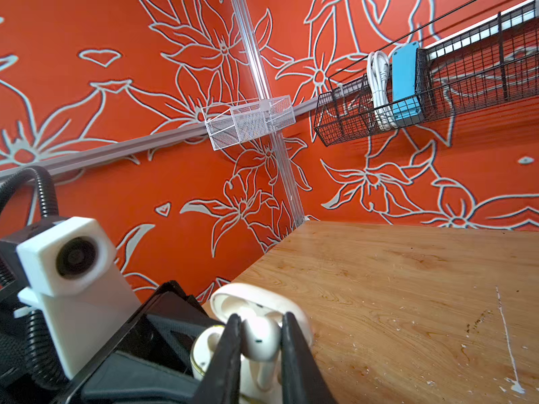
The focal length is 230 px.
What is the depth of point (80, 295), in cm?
13.3
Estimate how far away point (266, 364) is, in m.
0.085
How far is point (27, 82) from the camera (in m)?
0.453
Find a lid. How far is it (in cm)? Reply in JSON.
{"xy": [243, 299], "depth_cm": 11.0}
